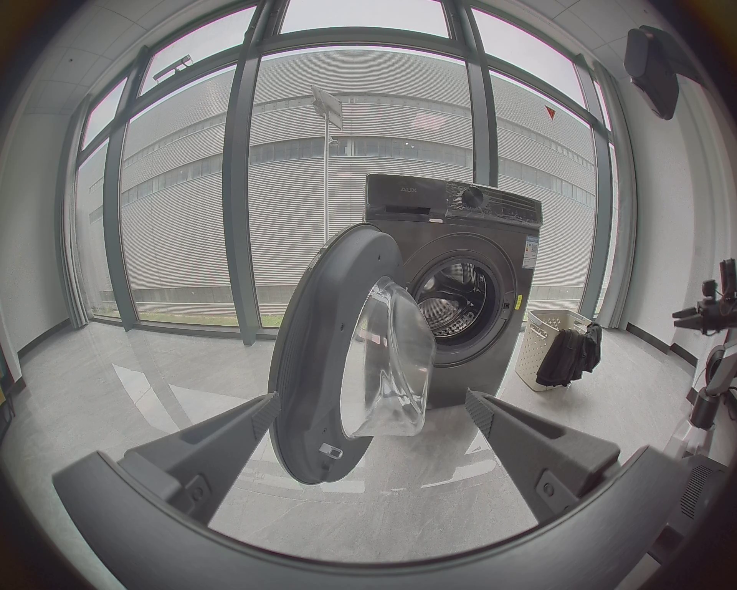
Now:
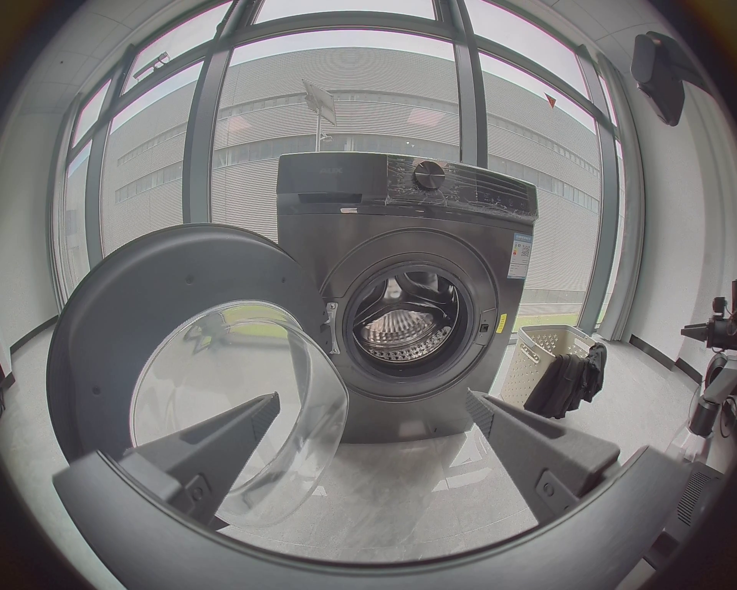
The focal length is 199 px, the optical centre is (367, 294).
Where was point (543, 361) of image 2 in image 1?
[550, 335]
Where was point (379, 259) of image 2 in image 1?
[438, 255]
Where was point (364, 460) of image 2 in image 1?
hidden
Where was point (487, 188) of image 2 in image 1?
[509, 204]
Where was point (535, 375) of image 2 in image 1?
[544, 348]
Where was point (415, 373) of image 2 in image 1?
[457, 343]
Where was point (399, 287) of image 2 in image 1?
[434, 280]
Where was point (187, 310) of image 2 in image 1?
[374, 278]
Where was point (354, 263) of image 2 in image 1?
[421, 257]
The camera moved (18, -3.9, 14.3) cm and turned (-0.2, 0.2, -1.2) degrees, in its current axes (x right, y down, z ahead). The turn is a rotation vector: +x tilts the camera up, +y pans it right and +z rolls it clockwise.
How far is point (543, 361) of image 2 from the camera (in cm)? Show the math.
Match in image 1: (550, 335)
Lens distortion: too large to triangulate
Depth by eye: about 54.3 cm
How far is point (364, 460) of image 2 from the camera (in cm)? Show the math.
Match in image 1: hidden, so can't triangulate
Depth by eye: about 54.1 cm
